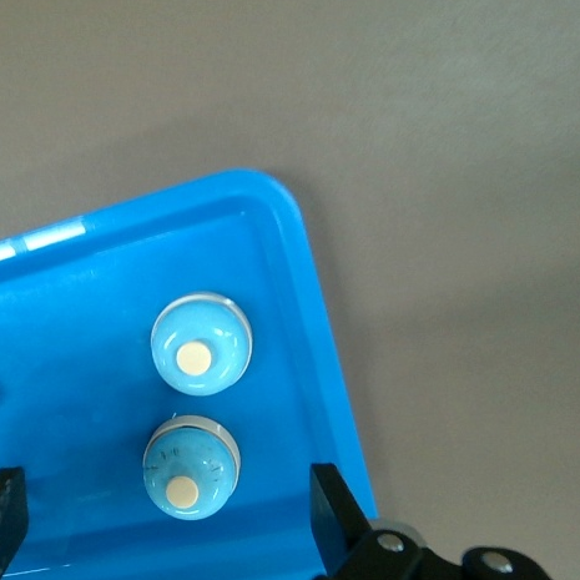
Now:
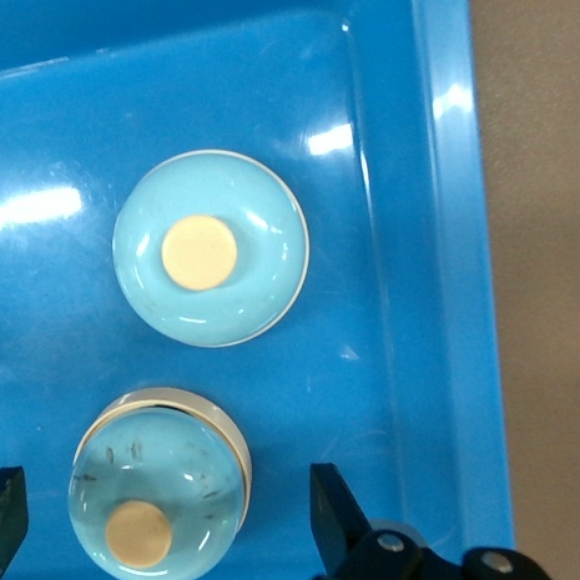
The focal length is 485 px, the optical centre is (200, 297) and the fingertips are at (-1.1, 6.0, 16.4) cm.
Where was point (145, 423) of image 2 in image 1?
[178, 437]
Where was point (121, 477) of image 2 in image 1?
[170, 465]
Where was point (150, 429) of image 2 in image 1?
[181, 440]
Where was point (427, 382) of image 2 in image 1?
[315, 400]
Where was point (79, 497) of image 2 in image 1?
[149, 478]
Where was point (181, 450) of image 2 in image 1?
[198, 449]
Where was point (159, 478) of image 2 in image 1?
[189, 464]
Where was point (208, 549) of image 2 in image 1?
[218, 497]
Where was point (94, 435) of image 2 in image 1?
[153, 446]
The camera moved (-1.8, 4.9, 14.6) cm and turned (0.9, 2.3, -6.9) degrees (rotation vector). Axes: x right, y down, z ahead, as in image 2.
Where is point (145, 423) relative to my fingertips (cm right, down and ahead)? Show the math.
Match in image 1: (178, 437)
Lens distortion: small
Without the rotation = (178, 437) rotated by (-0.9, -2.3, 6.9) degrees = (141, 441)
Parallax in y = 441 - 423 = 18 px
Pixels from centre = 441 - 297 = 144 px
Depth = (focal length * move down - pixels from centre * move ahead) / parallax = (485 * 4.9 - 144 * 14.6) / 18 = (2376.5 - 2102.4) / 18 = 274.1 / 18 = 15.2 cm
Right of the camera = (x - centre x) * depth / focal length = (145 - 200) * 15.2 / 485 = -1.7 cm
Down from the camera = (y - centre y) * depth / focal length = (423 - 297) * 15.2 / 485 = 3.9 cm
From the fingertips = (right, down, depth) - fingertips = (-1.7, 3.9, 15.2) - (-1.1, 6.0, 16.4) = (-0.6, -2.1, -1.2) cm
Would the fingertips close on that exact spot? no
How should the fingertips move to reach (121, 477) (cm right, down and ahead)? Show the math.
Match in image 1: (170, 465)
Lens distortion: small
Without the rotation = (170, 465) rotated by (-0.9, -2.3, 6.9) degrees = (130, 468)
Parallax in x = 130 - 121 = 9 px, too small to triangulate
Depth by eye ~ 14.4 cm
Right of the camera = (x - centre x) * depth / focal length = (121 - 200) * 14.4 / 485 = -2.3 cm
Down from the camera = (y - centre y) * depth / focal length = (477 - 297) * 14.4 / 485 = 5.3 cm
From the fingertips = (right, down, depth) - fingertips = (-2.3, 5.3, 14.4) - (-1.1, 6.0, 16.4) = (-1.2, -0.7, -2.0) cm
Would the fingertips close on that exact spot? yes
